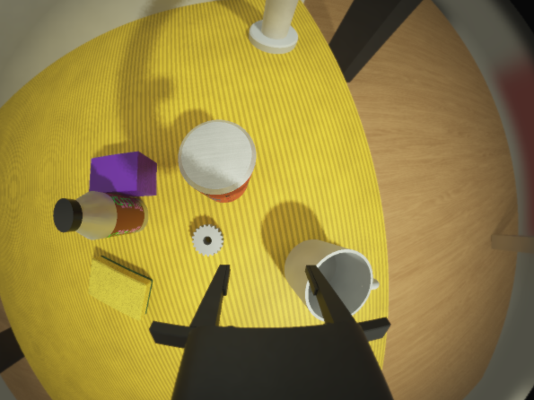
The fingertips would draw even with the mug after a forward move of 14.2cm.
For a straight-on approach to the block located at (124,175), shift the end effector 16.0cm to the left and 4.0cm up.
Pointing the fingers straight at the mug calls for a shift of 11.7cm to the right and 10.9cm down.
Relative to the gripper's fingertips, the sponge located at (119,287) is positioned 19.8cm to the left, 11.3cm down and 9.0cm forward.
The gear lies roughly 15.1cm from the fingertips.
In the camera picture, the vertical way to aim at the bottle is up.
